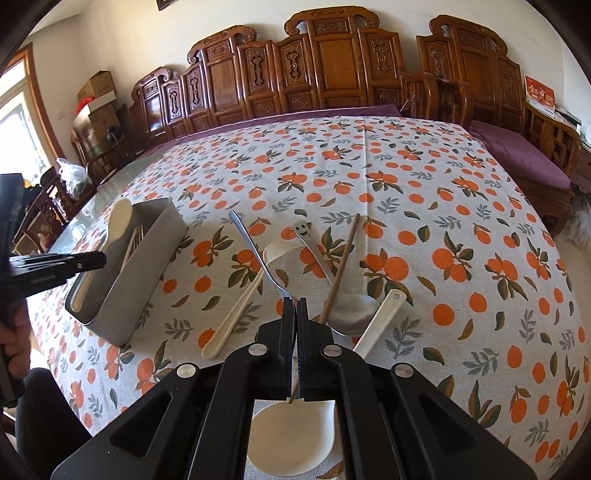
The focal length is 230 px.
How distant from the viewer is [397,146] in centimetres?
37.4

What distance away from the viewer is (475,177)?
0.902 feet

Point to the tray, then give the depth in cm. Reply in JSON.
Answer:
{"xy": [140, 266], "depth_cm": 21.9}

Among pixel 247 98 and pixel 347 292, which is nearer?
pixel 347 292

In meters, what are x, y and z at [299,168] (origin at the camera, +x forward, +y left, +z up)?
(0.365, -0.009, 0.134)

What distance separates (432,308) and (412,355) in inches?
1.82

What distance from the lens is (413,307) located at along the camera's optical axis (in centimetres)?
17.0

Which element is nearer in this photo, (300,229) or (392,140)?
(300,229)

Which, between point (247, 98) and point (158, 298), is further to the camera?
point (247, 98)

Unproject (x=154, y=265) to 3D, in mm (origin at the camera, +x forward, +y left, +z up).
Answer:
(242, 171, -20)

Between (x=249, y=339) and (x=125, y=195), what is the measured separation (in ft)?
1.995

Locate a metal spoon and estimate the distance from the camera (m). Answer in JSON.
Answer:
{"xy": [251, 244], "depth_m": 0.259}

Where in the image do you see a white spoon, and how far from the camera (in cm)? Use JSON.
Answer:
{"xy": [376, 321], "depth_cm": 14.8}

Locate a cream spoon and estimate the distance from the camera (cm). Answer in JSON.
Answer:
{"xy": [240, 302], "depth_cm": 20.4}

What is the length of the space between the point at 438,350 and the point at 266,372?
5.65 inches

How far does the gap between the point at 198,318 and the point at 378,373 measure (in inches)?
7.24

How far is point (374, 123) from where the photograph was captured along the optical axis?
48.4cm

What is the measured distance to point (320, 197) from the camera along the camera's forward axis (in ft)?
0.975

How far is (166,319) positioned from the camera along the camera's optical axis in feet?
0.679

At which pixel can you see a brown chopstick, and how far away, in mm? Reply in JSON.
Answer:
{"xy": [341, 266], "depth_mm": 209}

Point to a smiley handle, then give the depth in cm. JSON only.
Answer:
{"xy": [303, 231], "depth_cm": 25.5}

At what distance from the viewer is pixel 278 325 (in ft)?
0.315

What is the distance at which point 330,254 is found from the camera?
0.227 metres
